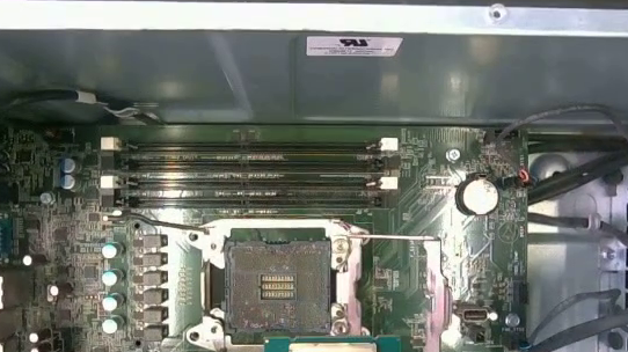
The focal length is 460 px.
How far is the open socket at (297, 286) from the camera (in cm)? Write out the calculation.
Physical size ≈ 8.6 cm
Edge pixels: (202, 286), (356, 286)
Size in the image = 356 - 202 = 154 px
Depth = focal length * physical size / size in the image = 460 * 8.6 / 154 = 25.7 cm
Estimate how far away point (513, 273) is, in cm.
26.5
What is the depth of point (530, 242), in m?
0.278
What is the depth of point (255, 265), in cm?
25.8
